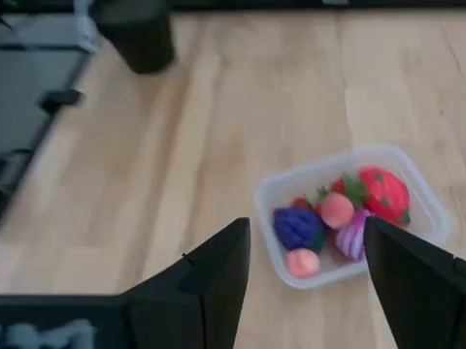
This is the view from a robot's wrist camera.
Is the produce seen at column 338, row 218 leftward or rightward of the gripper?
right

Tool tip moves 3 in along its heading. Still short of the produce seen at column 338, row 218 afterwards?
yep

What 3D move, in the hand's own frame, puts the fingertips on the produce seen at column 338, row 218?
1.9 in to the right, then 3.3 in down, then 6.5 in forward

